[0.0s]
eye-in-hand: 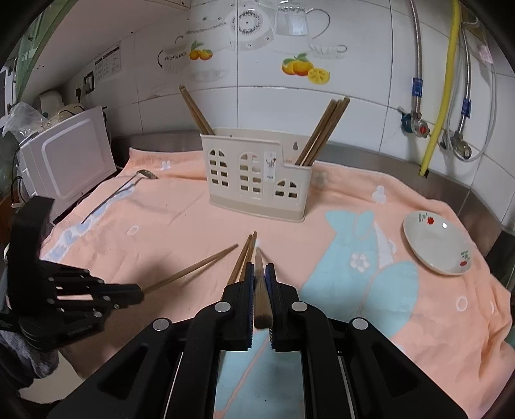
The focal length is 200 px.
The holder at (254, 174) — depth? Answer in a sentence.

The camera is separated from the holder at (254, 174) by 0.321 m.

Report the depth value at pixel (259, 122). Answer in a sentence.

Pixel (259, 122) lies at roughly 0.415 m from the camera.

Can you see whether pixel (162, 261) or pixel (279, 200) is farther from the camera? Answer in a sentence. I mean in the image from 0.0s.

From the camera's viewpoint, the farther of pixel (162, 261) and pixel (279, 200) is pixel (279, 200).

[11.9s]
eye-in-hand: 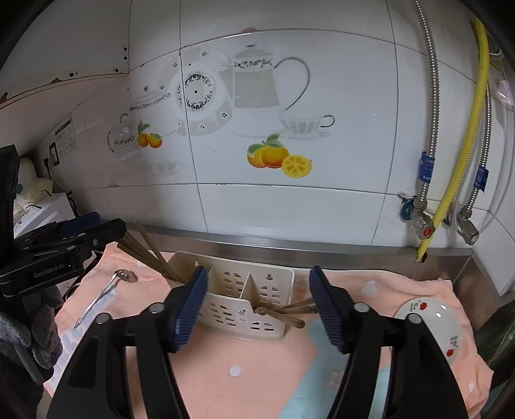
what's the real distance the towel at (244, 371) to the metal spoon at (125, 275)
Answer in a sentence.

Measured in 3D, the distance from the towel at (244, 371) to the metal spoon at (125, 275) is 0.367 m.

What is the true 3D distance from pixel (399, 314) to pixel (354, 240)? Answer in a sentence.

The straight-line distance between pixel (399, 314) and pixel (354, 240) is 0.185 m.

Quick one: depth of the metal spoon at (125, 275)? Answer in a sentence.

The metal spoon at (125, 275) has a depth from the camera of 0.412 m.

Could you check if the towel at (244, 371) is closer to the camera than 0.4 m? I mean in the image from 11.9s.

yes

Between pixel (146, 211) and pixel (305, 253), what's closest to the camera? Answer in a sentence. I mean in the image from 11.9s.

Between pixel (146, 211) and pixel (305, 253), the one closer to the camera is pixel (305, 253).

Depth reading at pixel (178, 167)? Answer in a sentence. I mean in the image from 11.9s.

In camera coordinates, pixel (178, 167) has a depth of 0.339 m.

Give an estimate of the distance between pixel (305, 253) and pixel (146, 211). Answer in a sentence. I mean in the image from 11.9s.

In the real scene, pixel (305, 253) and pixel (146, 211) are separated by 0.370 m, point to point.

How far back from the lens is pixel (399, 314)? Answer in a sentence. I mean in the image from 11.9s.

From the lens, pixel (399, 314) is about 0.281 m away.

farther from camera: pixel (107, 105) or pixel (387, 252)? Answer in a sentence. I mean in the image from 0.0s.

Ranking pixel (107, 105) and pixel (387, 252) by depth, the farther comes out as pixel (107, 105).

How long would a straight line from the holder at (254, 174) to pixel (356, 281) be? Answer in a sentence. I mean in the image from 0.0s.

The straight-line distance between the holder at (254, 174) and pixel (356, 281) is 0.231 m.

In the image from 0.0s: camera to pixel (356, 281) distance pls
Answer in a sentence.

From the look of it, pixel (356, 281) is 0.250 m from the camera.

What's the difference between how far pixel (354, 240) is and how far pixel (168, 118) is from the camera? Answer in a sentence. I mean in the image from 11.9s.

Compared with pixel (168, 118), pixel (354, 240) is farther from the lens by 0.053 m.

